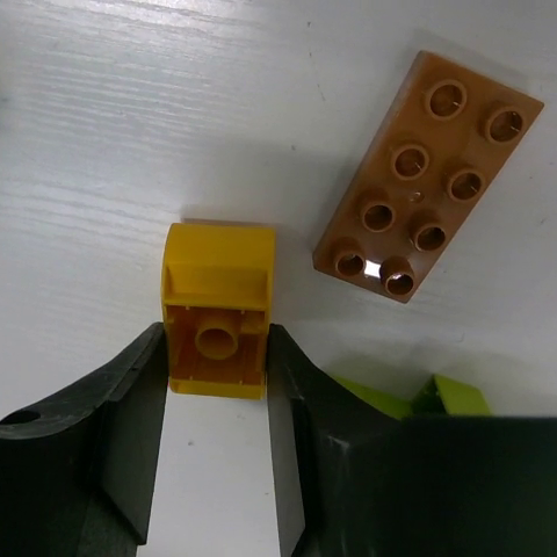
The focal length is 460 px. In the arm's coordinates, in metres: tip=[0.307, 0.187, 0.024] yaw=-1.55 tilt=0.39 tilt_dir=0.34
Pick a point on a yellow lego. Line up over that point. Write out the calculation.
Yellow lego: at (218, 267)
Spot straight below the gripper: (217, 333)
Gap right in the image ≈ 0.003 m
Gap up in the image ≈ 0.029 m
Image right, in the arm's axes = (cos(yaw), sin(yaw)) = (cos(-1.55), sin(-1.55)) = (0.021, -1.000)
Image up, in the arm's axes = (-sin(yaw), cos(yaw)) = (1.000, 0.021)
Move = gap right × image right + gap up × image up = 0.003 × (0.021, -1.000) + 0.029 × (1.000, 0.021) = (0.029, -0.002) m
New position = tip + move = (0.307, 0.187) + (0.029, -0.002) = (0.336, 0.185) m
Distance to move = √(0.029² + (-0.002)²) = 0.029 m
Lined up to begin with (within 0.02 m)? 0.029 ≥ 0.02, so no
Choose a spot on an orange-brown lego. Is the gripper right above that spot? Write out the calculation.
Orange-brown lego: at (453, 127)
Spot straight below the gripper: (217, 333)
Gap right in the image ≈ 0.059 m
Gap up in the image ≈ 0.067 m
Image right, in the arm's axes = (cos(yaw), sin(yaw)) = (cos(-1.55), sin(-1.55)) = (0.021, -1.000)
Image up, in the arm's axes = (-sin(yaw), cos(yaw)) = (1.000, 0.021)
Move = gap right × image right + gap up × image up = 0.059 × (0.021, -1.000) + 0.067 × (1.000, 0.021) = (0.068, -0.058) m
New position = tip + move = (0.307, 0.187) + (0.068, -0.058) = (0.375, 0.129) m
Distance to move = √(0.068² + (-0.058)²) = 0.089 m
Lined up (within 0.02 m)? 0.089 ≥ 0.02, so no
